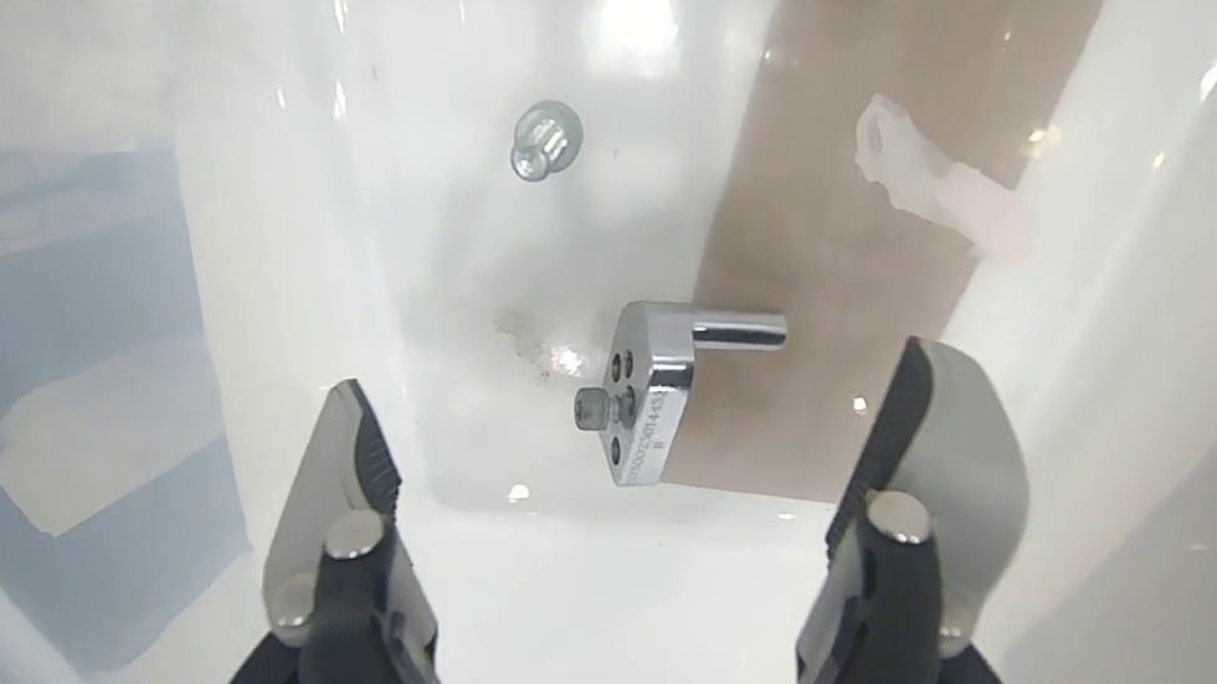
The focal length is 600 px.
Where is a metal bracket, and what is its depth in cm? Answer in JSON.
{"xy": [662, 353], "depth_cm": 12.6}
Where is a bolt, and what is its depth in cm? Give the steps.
Position in the image: (544, 144)
Edge pixels: (513, 136), (580, 147)
Size in pixels = sqrt((580 - 513)^2 + (147 - 136)^2) = 68 px
Real size: about 1.3 cm
Distance = focal length * real size / size in pixels = 600 * 1.3 / 68 = 11.5 cm
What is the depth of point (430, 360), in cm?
15.2
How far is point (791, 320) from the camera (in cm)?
14.4
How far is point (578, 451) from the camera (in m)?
0.170
